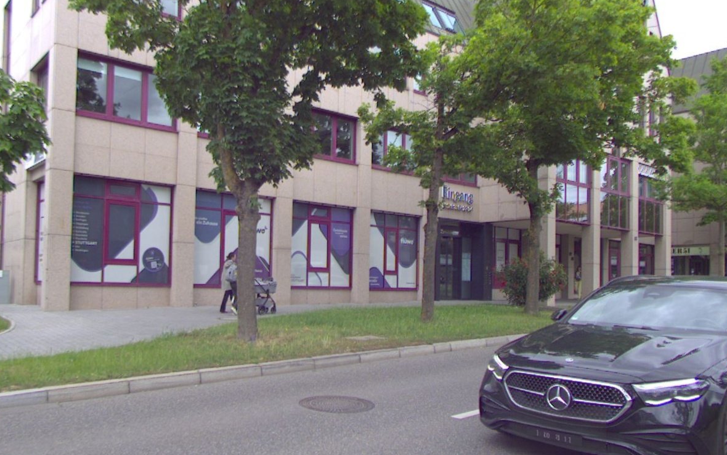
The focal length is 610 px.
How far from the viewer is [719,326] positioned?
20.5 ft

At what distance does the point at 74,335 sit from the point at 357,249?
13.0 meters

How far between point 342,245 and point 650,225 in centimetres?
2283

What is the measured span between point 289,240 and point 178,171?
4545mm

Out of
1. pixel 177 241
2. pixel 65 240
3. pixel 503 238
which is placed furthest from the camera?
pixel 503 238

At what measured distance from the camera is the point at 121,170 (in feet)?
55.3

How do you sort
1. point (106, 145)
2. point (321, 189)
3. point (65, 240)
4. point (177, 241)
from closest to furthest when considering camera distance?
1. point (65, 240)
2. point (106, 145)
3. point (177, 241)
4. point (321, 189)

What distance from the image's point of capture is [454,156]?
17703 millimetres

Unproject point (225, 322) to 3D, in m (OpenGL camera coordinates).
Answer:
(-3.07, -2.02, -13.25)

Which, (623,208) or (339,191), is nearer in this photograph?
(339,191)

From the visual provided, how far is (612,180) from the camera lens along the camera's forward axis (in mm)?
29947

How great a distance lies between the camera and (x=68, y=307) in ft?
51.0

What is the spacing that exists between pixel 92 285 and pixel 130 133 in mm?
4321

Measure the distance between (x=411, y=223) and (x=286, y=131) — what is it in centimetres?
1552

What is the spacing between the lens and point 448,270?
2745 cm

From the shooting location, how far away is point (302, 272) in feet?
70.7

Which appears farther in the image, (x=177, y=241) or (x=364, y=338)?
(x=177, y=241)

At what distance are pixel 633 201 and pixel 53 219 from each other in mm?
26349

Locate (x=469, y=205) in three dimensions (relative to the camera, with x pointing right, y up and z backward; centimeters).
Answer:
(452, 88, -2770)

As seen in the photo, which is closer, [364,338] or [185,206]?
[364,338]

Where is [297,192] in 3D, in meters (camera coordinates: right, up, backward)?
(-2.33, 1.16, -21.22)

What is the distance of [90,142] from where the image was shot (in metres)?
16.3

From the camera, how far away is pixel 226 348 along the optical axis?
8.97 metres
